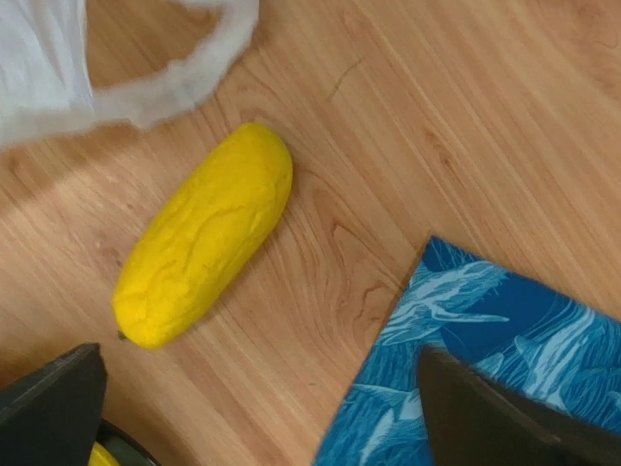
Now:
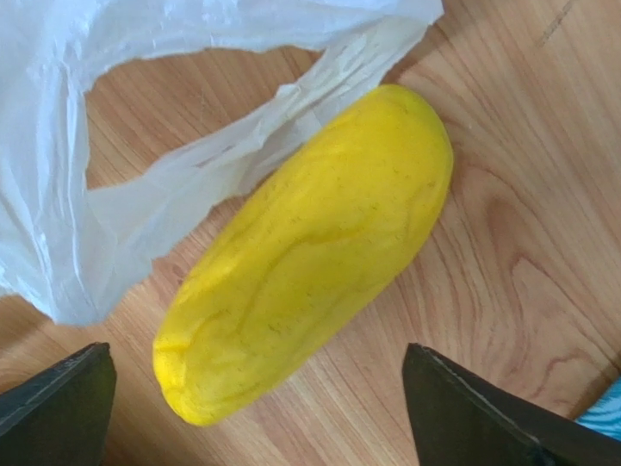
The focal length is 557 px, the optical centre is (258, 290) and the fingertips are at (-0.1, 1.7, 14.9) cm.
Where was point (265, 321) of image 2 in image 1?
[200, 262]
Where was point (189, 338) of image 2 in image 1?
[146, 285]
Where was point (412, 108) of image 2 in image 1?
[267, 134]
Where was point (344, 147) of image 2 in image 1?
[234, 156]
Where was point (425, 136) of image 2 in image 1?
[276, 148]
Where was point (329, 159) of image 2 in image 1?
[226, 164]
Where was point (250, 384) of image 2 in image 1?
[191, 307]
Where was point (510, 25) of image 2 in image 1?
[310, 88]
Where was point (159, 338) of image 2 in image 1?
[121, 291]
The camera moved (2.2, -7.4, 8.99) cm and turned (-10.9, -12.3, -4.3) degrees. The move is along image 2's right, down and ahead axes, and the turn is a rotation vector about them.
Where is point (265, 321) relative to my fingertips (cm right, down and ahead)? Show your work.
Match in image 1: (200, 262)
Lens distortion: small
Without the rotation = (200, 262) rotated by (10.9, 12.3, 4.3) degrees = (327, 153)
Parallax in y = 153 - 321 = -168 px
Pixels from centre = 153 - 290 = -137 px
Depth = (focal length * move down - pixels from centre * move ahead) / parallax = (557 * (-7.4) - (-137) * 8.99) / (-168) = (-4121.8 - (-1231.63)) / (-168) = -2890.17 / (-168) = 17.2 cm
Right of the camera = (x - centre x) * depth / focal length = (265 - 258) * 17.2 / 557 = 0.2 cm
Down from the camera = (y - centre y) * depth / focal length = (321 - 290) * 17.2 / 557 = 1.0 cm
From the fingertips = (right, down, depth) - fingertips = (0.2, 1.0, 17.2) - (-0.1, 1.7, 14.9) = (0.3, -0.7, 2.3) cm
Is that point where the fingertips would close? no
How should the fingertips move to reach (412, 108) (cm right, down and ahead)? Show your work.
Match in image 1: (267, 134)
Lens distortion: small
Without the rotation = (267, 134) rotated by (10.9, 12.3, 4.3) degrees = (412, 10)
Parallax in y = 10 - 108 = -98 px
Pixels from centre = 10 - 290 = -280 px
Depth = (focal length * move down - pixels from centre * move ahead) / parallax = (557 * (-7.4) - (-280) * 8.99) / (-98) = (-4121.8 - (-2517.2)) / (-98) = -1604.6 / (-98) = 16.4 cm
Right of the camera = (x - centre x) * depth / focal length = (412 - 258) * 16.4 / 557 = 4.5 cm
Down from the camera = (y - centre y) * depth / focal length = (108 - 290) * 16.4 / 557 = -5.4 cm
From the fingertips = (right, down, depth) - fingertips = (4.5, -5.4, 16.4) - (-0.1, 1.7, 14.9) = (4.6, -7.1, 1.5) cm
Is that point where the fingertips would close? no
